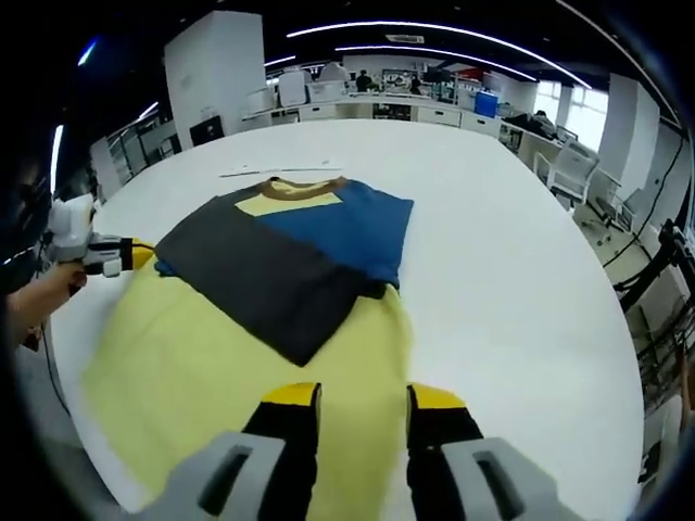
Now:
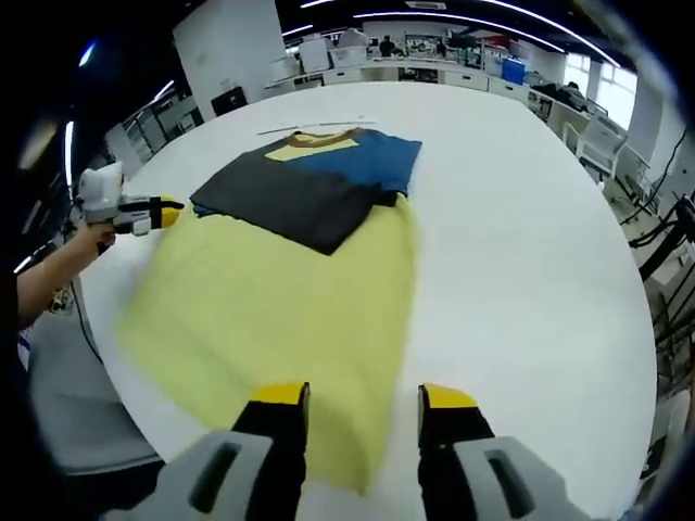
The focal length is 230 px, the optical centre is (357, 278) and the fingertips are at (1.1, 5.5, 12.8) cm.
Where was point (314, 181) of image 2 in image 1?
[289, 252]
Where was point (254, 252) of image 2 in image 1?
[214, 340]
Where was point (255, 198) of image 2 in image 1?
[221, 264]
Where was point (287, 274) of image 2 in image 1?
[249, 377]
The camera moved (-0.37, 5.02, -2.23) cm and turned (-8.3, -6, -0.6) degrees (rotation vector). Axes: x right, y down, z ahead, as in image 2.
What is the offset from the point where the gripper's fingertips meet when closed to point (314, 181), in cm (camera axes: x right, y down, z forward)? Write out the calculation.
In image 1: (289, 252)
Lens distortion: too large to triangulate
Depth ≈ 25.1 cm
Right of the camera ≈ -5.2 cm
Down from the camera ≈ -11.5 cm
From the fingertips = (right, down, depth) - fingertips = (-5.2, -11.5, 25.1) - (1.1, 5.5, 12.8) = (-6.3, -17.0, 12.3) cm
Is that point where the fingertips would close? no
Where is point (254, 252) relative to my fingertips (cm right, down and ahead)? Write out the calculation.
In image 1: (214, 340)
Lens distortion: too large to triangulate
Depth ≈ 20.4 cm
Right of the camera ≈ -9.9 cm
Down from the camera ≈ -2.6 cm
From the fingertips = (right, down, depth) - fingertips = (-9.9, -2.6, 20.4) - (1.1, 5.5, 12.8) = (-11.0, -8.1, 7.6) cm
Is that point where the fingertips would close? no
